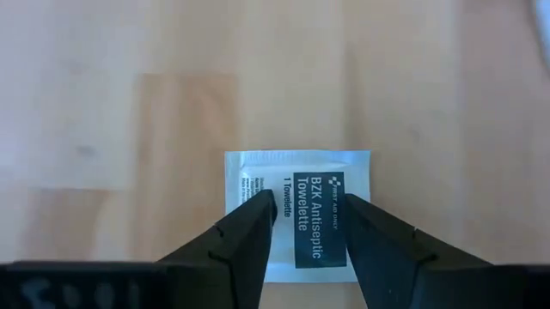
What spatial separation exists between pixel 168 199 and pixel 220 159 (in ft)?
0.081

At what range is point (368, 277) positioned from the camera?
0.269 ft

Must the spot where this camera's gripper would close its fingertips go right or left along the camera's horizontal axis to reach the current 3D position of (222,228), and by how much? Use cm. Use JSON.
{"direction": "left", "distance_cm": 2.5}

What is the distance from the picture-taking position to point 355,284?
100 mm

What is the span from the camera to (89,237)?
104 millimetres

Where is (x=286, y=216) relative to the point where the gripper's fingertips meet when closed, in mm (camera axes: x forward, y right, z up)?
(-9, -7, -3)

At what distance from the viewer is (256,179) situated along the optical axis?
0.333 feet

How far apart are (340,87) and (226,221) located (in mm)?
63

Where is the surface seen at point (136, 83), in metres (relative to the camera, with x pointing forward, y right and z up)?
(0.106, -0.054, 0.028)

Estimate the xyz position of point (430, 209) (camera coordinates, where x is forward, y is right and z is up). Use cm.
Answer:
(10.1, 5.6, -1.9)

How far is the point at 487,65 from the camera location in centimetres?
10.2

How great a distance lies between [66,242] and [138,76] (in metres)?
0.069

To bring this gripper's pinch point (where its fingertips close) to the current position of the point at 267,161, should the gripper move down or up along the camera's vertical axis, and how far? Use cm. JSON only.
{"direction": "up", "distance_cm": 1.7}

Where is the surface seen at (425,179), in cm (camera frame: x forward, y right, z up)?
(10.1, 5.4, -0.8)

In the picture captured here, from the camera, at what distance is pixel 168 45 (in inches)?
4.17

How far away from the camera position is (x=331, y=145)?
103mm

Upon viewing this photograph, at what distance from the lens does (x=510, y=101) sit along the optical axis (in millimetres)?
101

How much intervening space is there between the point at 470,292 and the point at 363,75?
78 mm

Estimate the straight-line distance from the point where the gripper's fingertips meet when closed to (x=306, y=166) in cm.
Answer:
1.8

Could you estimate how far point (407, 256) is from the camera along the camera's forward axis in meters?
0.062

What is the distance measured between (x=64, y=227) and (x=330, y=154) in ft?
0.340

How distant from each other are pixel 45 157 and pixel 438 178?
148mm
